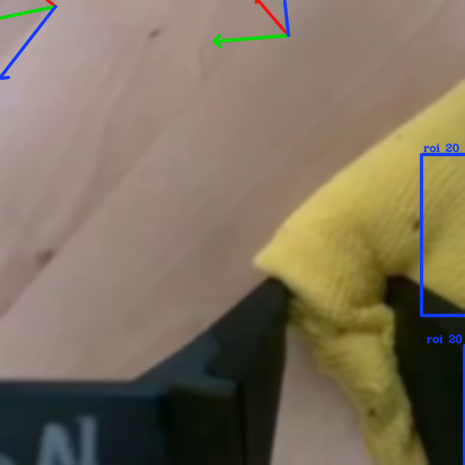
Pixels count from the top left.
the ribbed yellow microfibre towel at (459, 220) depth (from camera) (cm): 10.1
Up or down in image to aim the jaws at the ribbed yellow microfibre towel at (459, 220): up
